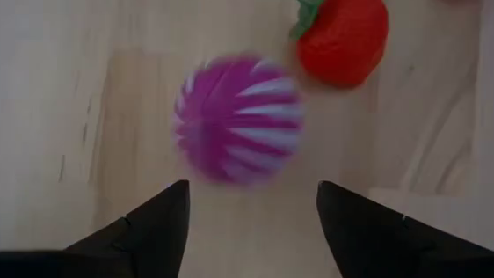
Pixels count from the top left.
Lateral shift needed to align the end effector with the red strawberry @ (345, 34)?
1.4 inches to the right, approximately.
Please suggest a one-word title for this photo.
Reaching
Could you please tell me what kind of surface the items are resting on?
They are resting on a light-coloured wooden surface.
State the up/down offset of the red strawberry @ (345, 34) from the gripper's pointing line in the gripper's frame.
Nudge it 2.3 inches up.
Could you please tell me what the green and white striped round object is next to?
The striped round object is actually purple and white rather than green and white, and it is next to a red item with a green top.
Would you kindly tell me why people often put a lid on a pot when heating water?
A lid keeps the heat in, so the water boils sooner.
